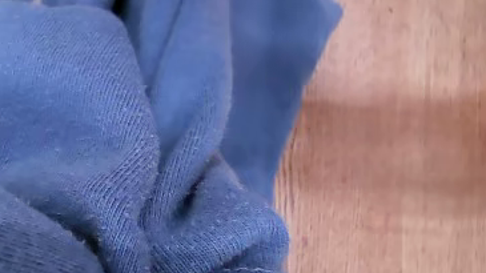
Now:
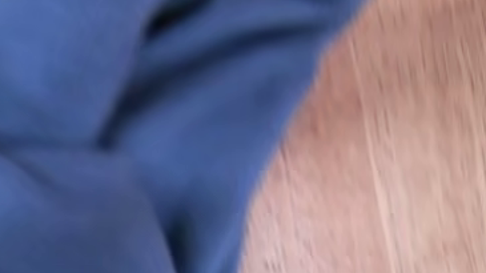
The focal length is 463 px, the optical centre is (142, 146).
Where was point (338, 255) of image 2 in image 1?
out of view
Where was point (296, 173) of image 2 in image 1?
out of view
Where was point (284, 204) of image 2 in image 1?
out of view
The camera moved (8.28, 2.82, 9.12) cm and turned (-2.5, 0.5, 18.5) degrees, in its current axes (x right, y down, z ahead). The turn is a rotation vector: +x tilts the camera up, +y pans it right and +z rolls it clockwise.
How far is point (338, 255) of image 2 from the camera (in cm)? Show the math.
In image 1: out of view, so can't triangulate
Estimated depth ≈ 19.9 cm
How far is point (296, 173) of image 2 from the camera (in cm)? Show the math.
In image 1: out of view, so can't triangulate
Estimated depth ≈ 19.7 cm
